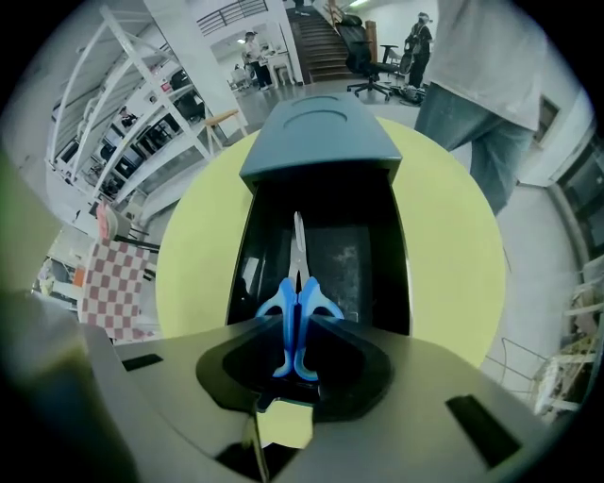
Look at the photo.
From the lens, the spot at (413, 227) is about 15.3 cm away.
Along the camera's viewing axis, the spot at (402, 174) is 18.5 cm out.
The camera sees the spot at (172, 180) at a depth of 104.7 cm.
